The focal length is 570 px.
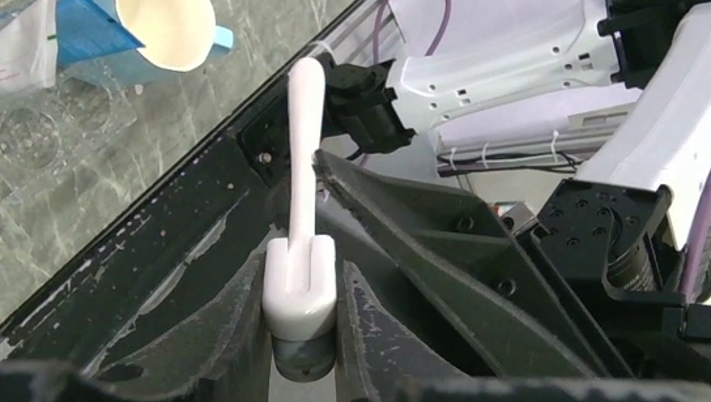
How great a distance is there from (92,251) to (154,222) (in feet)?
0.206

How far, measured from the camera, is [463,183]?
3.287 feet

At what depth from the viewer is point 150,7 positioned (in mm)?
431

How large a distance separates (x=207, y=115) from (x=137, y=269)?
0.546 feet

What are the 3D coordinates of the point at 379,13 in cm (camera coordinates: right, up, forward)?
(3.4, 27.2, 82.1)

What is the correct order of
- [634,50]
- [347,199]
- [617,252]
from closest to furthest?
1. [347,199]
2. [617,252]
3. [634,50]

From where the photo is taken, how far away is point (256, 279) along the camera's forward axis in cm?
12.1

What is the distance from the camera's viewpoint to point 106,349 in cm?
43.9

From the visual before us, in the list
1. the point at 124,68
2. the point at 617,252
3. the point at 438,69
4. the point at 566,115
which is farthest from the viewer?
the point at 566,115

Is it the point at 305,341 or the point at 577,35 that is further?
the point at 577,35

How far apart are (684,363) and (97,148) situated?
1.385 feet

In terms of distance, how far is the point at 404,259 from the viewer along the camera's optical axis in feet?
0.543

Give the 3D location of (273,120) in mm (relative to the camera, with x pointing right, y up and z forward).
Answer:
(-89, 87, 609)

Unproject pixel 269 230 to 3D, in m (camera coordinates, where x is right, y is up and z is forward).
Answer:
(-0.092, -0.031, 0.600)

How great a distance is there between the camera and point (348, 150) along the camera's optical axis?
71.5 cm

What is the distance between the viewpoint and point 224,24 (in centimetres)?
57.4

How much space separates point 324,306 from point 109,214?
390 millimetres

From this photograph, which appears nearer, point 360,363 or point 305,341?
point 360,363

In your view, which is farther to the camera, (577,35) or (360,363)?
(577,35)

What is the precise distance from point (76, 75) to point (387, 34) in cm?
51.3

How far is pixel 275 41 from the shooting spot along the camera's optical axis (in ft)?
2.093

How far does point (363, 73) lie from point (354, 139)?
66 millimetres

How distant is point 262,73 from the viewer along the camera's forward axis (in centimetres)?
61.5
